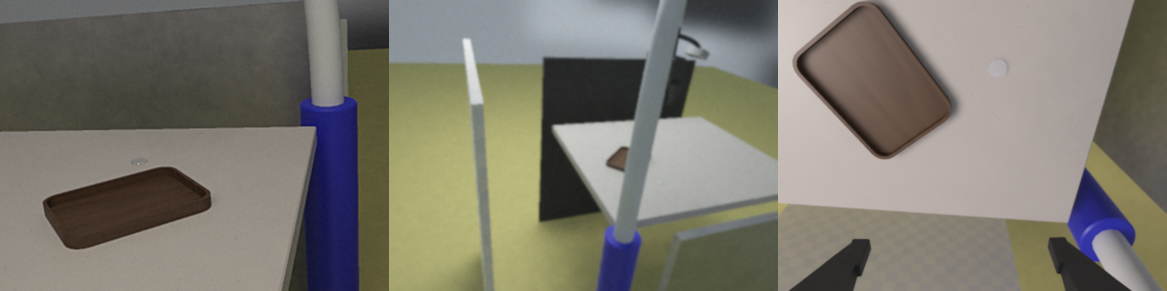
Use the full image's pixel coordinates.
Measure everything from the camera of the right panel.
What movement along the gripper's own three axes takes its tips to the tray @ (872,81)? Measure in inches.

Left: 4.3 inches, then up: 0.7 inches, then forward: 10.6 inches

